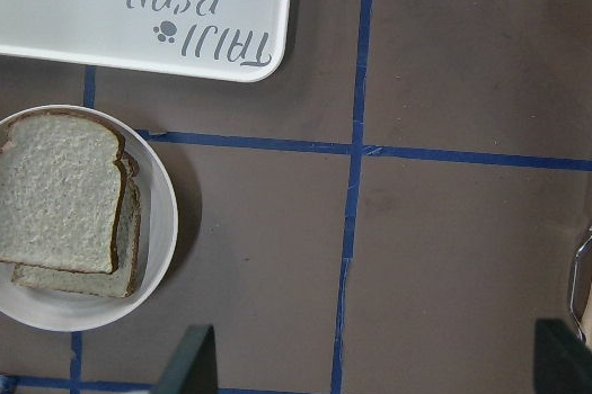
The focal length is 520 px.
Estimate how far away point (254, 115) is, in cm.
47.5
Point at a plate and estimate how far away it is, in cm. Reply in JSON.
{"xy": [45, 309], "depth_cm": 46.8}
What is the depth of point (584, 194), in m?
0.486
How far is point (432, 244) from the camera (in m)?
0.486
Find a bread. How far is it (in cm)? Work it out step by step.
Position in the image: (58, 184)
Opposite edges: (47, 267), (69, 112)
Span in the image = √((69 - 47)² + (267 - 112)²) = 157 px
True span ≈ 13.4 cm
Depth = focal length × true span / span in the image = 520 × 13.4 / 157 = 44.4 cm
